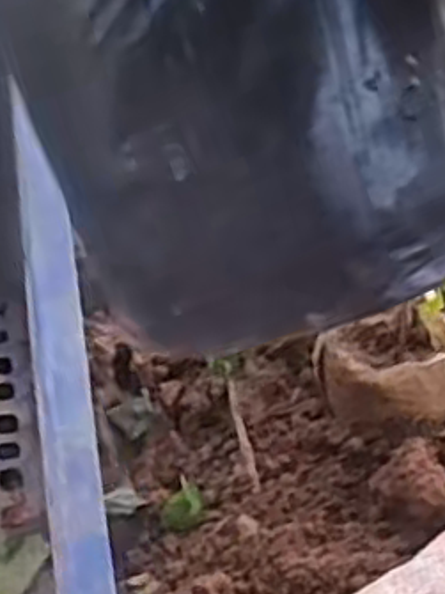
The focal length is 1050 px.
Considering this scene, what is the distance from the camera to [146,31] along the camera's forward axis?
0.745 feet

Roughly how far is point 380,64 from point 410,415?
461mm

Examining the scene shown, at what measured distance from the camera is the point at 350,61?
0.23m

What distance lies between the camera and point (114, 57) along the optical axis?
0.23 metres

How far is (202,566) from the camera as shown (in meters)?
0.65

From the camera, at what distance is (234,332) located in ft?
0.81

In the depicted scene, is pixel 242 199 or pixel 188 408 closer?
pixel 242 199

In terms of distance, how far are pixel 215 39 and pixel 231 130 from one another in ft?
0.06

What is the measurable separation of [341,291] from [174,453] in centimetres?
48.5

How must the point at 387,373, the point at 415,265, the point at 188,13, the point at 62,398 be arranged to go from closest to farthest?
the point at 188,13, the point at 415,265, the point at 62,398, the point at 387,373

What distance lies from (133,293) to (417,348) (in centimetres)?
42.7

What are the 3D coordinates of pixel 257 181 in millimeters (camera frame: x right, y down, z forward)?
(8, -25, 234)

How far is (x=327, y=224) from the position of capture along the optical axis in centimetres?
23.8

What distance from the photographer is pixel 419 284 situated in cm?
24.9

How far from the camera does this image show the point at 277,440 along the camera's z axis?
69.6cm

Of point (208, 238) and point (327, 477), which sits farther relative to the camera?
point (327, 477)

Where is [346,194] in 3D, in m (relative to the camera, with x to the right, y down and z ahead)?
(0.028, -0.023, 0.237)

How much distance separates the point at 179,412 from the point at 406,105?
49.6cm

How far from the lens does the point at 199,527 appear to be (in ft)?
2.20

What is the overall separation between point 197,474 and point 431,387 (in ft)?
0.55

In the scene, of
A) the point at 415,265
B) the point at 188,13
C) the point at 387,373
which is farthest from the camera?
the point at 387,373

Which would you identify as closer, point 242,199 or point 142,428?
point 242,199

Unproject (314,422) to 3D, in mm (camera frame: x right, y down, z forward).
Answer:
(62, 85, 697)
